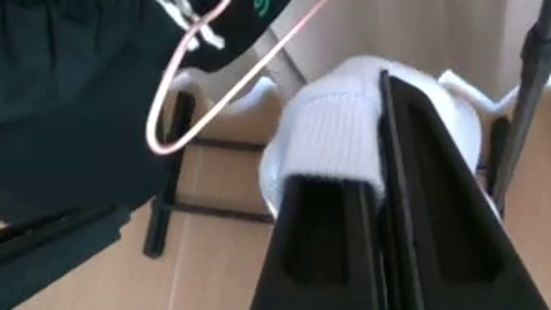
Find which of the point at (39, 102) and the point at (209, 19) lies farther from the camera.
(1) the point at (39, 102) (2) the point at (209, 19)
2
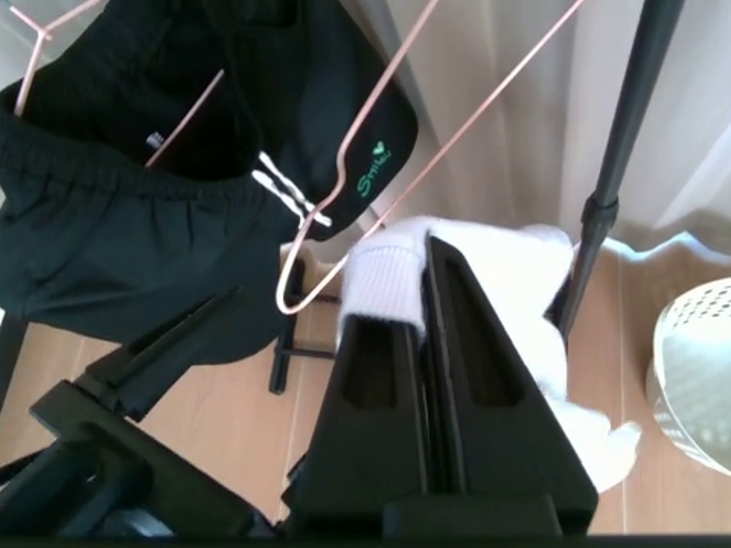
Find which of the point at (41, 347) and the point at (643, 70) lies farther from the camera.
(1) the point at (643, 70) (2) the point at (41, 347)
2
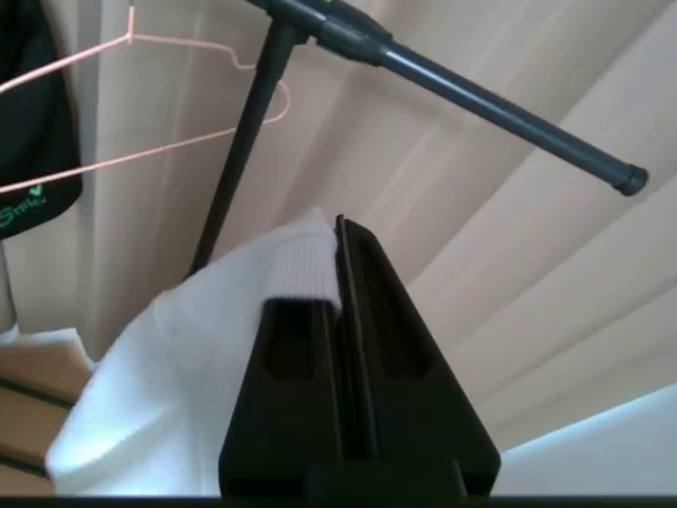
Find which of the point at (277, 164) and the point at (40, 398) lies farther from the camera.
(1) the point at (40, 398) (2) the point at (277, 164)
1
